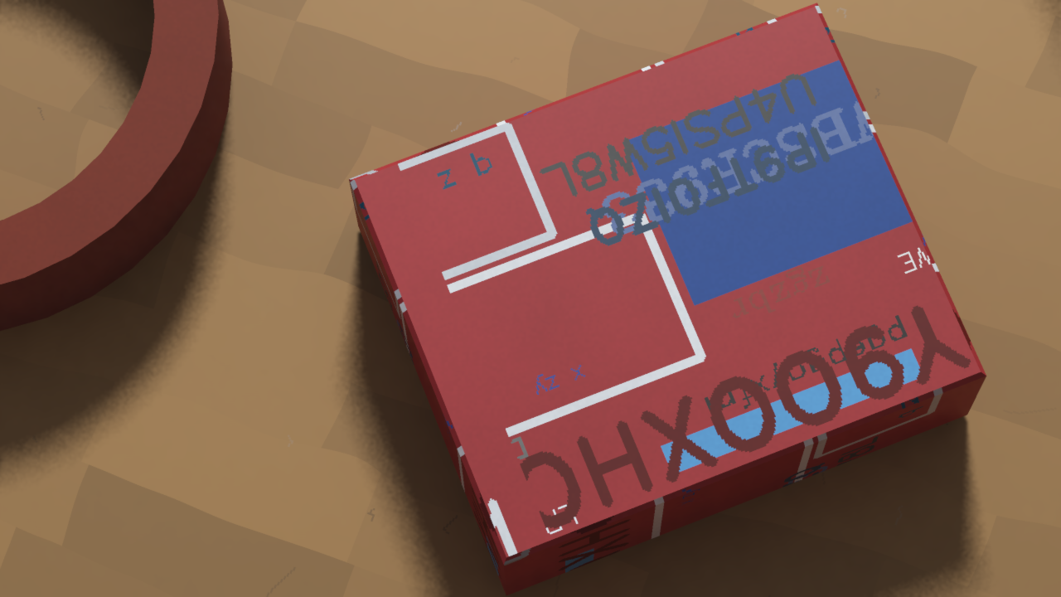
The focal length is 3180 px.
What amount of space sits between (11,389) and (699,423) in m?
0.12

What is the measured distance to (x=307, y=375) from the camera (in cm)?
54.8

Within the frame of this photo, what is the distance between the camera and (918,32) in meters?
0.56

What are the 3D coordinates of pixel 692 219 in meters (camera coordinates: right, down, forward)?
(0.027, -0.013, 0.527)

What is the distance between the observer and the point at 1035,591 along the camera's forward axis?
537 mm

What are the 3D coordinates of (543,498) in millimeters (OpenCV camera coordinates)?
(2, 32, 514)

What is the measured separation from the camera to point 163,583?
53.8 cm

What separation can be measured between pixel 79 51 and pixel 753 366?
5.40 inches

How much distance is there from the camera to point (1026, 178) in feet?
1.83

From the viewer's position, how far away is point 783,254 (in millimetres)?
525

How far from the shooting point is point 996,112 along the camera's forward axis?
56.1 centimetres

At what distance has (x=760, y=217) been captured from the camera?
527 mm

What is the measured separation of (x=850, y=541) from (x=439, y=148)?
96mm

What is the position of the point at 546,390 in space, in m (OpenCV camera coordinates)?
(0.003, 0.015, 0.519)

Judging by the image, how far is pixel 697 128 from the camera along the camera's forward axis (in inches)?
20.93

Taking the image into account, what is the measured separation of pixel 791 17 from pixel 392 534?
111 mm

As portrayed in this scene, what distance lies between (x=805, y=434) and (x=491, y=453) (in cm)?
5.1

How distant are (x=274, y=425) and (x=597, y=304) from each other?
0.207 ft

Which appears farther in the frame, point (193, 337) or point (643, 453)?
point (193, 337)
